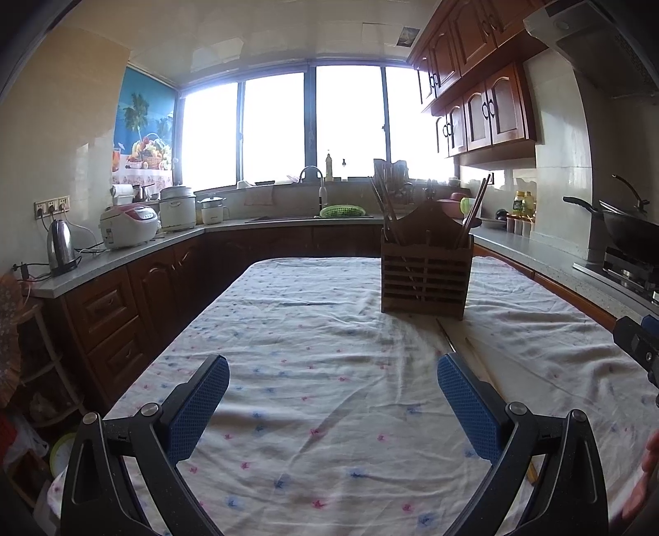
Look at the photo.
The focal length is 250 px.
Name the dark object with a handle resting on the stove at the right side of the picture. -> It is a wok with a lid.
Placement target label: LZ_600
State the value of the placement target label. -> LZ_600
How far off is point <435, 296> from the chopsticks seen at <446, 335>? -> Approximately 7.3 cm.
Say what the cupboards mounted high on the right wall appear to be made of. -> Brown wood
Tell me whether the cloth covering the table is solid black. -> No, the cloth is white with small colored patterns.
